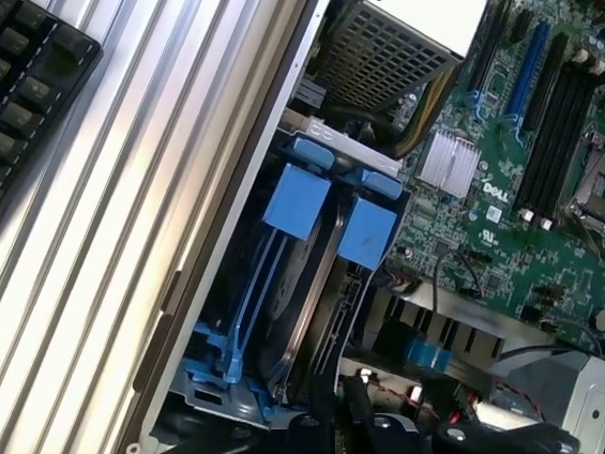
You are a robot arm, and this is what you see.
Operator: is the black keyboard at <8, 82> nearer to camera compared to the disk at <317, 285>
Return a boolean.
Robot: False
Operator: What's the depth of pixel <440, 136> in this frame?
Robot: 32.6 centimeters.
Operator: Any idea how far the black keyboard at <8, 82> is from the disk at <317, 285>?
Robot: 22.4 centimeters.
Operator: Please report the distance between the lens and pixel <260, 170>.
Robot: 17.3 centimeters.
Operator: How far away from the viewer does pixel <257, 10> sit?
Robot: 32.2 centimeters.
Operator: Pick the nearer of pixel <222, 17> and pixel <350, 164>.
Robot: Pixel <350, 164>.
